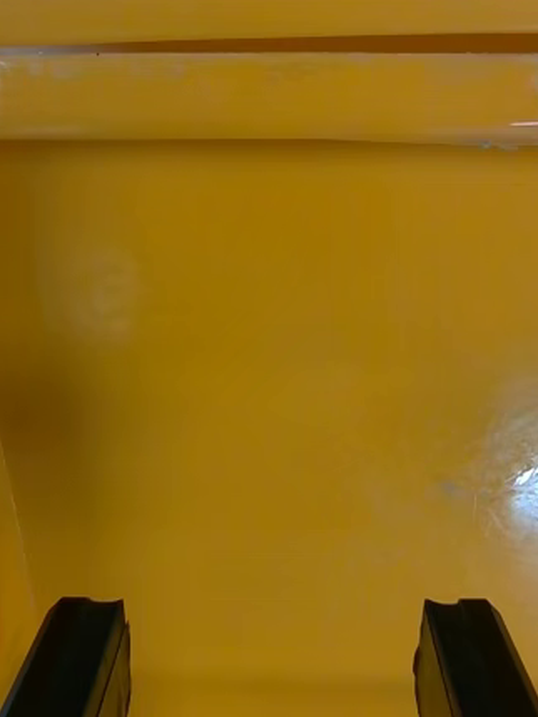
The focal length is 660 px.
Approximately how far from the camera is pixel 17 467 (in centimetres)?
23.9

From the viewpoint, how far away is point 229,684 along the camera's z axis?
0.29 meters

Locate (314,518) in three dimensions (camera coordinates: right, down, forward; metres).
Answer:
(0.017, 0.058, 0.245)

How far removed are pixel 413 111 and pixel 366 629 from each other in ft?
0.71

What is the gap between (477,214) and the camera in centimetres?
18.9

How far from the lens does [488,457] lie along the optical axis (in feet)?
0.75

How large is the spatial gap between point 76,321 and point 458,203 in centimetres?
12.3

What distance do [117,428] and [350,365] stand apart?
82mm

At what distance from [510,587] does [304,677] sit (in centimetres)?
9.4

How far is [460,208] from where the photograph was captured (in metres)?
0.19

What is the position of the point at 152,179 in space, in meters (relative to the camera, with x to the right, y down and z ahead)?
(-0.034, -0.052, 0.188)

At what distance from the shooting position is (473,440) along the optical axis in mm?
227

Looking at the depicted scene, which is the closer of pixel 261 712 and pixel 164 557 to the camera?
pixel 164 557

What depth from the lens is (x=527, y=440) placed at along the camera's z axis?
0.23 m

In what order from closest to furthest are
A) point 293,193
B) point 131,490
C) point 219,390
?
point 293,193 → point 219,390 → point 131,490

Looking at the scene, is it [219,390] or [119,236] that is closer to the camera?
[119,236]

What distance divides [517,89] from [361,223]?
81 mm

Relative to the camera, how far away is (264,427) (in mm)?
227

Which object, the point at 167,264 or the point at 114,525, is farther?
the point at 114,525

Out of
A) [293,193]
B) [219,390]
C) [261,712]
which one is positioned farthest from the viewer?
[261,712]

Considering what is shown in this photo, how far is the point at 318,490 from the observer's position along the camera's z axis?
239 millimetres

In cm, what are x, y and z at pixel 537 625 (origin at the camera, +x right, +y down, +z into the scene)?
(10.6, 10.5, 26.7)

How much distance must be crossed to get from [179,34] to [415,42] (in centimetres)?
4.1
